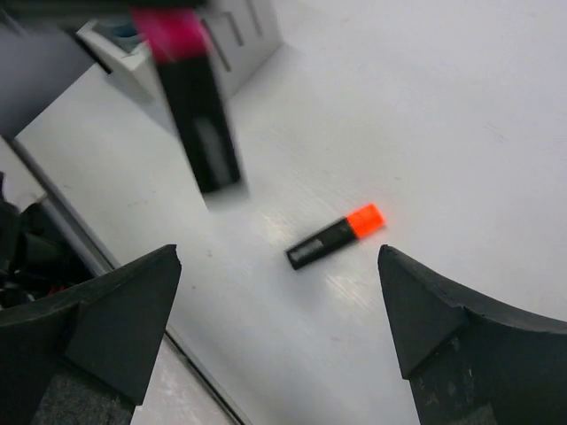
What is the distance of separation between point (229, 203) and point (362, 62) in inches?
9.73

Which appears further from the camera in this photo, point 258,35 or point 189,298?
point 258,35

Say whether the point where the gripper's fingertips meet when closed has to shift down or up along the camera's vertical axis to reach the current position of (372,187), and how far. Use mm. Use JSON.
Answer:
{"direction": "up", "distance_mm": 44}

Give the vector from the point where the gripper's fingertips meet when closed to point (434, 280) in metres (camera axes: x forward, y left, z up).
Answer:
(-0.047, -0.048, -0.002)

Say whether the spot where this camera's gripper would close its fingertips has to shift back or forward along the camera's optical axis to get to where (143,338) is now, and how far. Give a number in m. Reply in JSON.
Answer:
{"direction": "back", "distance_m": 0.034}

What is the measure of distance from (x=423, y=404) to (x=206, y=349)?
295mm

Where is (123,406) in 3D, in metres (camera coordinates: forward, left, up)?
(0.102, 0.050, -0.058)

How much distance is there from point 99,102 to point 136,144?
4.62 inches

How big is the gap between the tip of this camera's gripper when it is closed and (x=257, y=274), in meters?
0.228

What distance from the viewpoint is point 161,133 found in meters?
0.470

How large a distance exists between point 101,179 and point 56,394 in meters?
0.448

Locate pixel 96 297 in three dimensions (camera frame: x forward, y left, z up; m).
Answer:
(0.089, 0.050, -0.023)

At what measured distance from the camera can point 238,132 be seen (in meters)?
0.443

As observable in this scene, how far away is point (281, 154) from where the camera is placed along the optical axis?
41.8 centimetres

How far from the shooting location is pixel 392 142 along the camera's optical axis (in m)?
0.393

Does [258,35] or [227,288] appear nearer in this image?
[227,288]

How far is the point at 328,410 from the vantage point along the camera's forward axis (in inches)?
12.18

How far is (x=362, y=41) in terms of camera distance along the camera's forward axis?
0.456 metres

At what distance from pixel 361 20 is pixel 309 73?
107 millimetres

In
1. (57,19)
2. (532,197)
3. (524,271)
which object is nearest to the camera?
(57,19)

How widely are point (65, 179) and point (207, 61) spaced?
0.431 metres

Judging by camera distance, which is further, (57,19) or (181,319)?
(181,319)

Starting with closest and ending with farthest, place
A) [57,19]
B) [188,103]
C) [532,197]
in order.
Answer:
[57,19], [188,103], [532,197]

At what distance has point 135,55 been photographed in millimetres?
343

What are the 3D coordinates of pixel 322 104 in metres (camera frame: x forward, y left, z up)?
(0.432, -0.038, 0.130)

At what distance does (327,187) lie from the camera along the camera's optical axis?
389mm

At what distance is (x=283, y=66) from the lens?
0.468m
